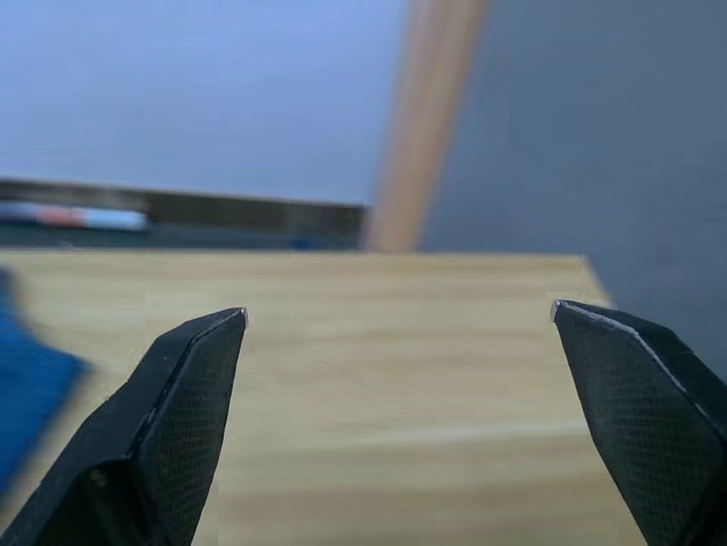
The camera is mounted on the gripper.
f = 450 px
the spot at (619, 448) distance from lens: 7.8cm.
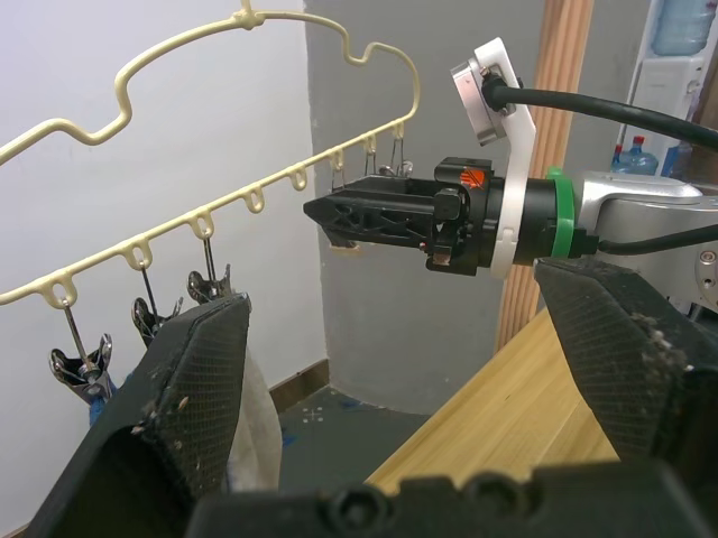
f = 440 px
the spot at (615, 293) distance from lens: 7.7cm.
